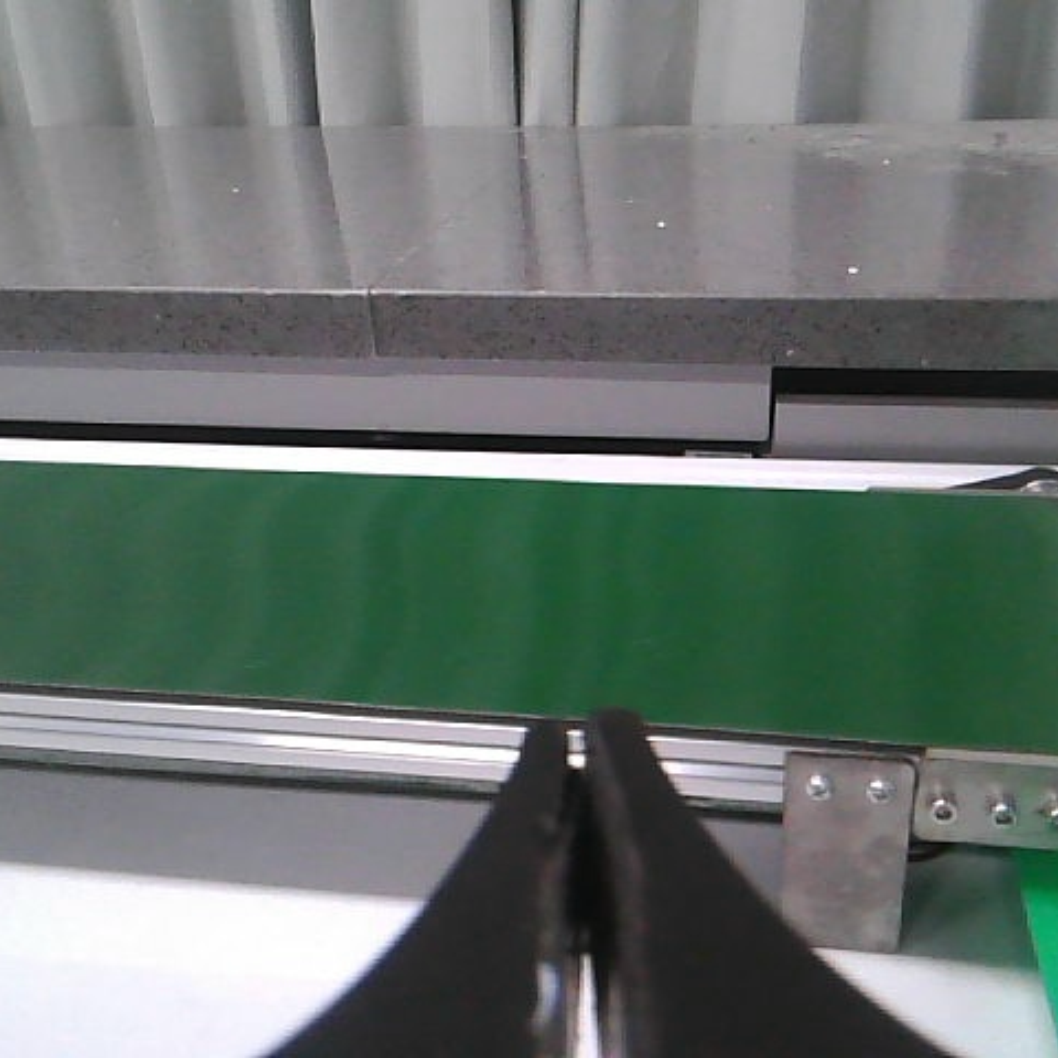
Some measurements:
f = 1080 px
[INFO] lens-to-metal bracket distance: 29.9 centimetres
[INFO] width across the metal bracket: 3.3 centimetres
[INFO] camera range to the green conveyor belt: 36.7 centimetres
